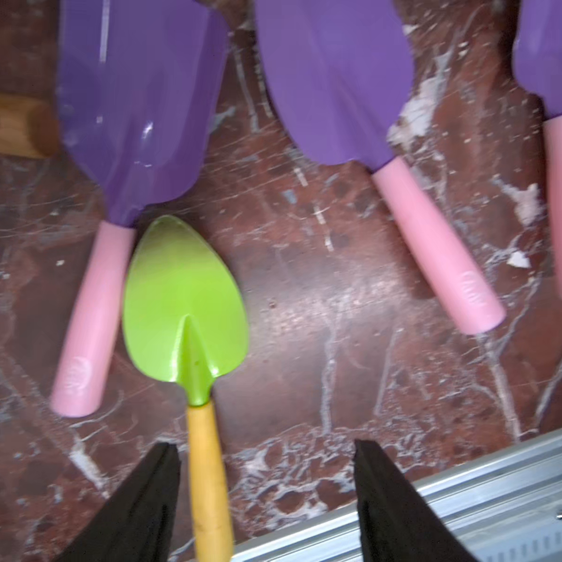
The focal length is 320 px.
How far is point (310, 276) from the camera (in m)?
0.196
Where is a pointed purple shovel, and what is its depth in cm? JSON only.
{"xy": [333, 45], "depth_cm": 15.7}
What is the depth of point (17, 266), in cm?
17.6
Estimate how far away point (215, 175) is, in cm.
17.4
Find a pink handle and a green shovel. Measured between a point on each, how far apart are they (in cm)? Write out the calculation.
Pink handle: pixel (452, 272), depth: about 17.0 cm
Green shovel: pixel (183, 309), depth: about 18.8 cm
Offset in the image plane: about 15.1 cm
Depth offset = 18.8 - 17.0 = 1.8 cm
Total distance = sqrt(offset in the image plane^2 + depth offset^2) = sqrt(15.1^2 + 1.8^2) = 15.2 cm
